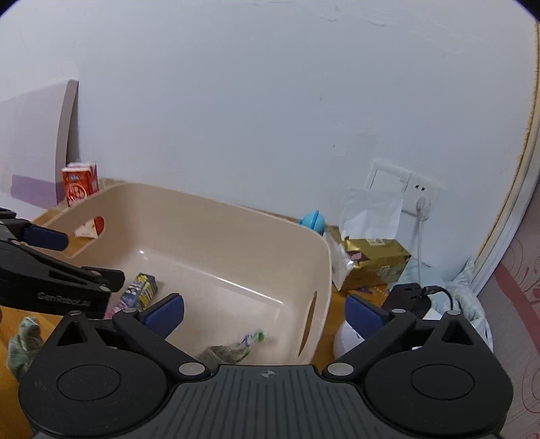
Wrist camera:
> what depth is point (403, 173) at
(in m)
0.464 m
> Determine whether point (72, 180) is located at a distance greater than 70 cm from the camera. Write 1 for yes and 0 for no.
0
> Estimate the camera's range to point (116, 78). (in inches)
17.4 in
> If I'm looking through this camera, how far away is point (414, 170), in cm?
45.9 cm
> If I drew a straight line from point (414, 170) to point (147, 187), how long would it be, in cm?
50.3 cm
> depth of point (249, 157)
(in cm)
51.0 cm
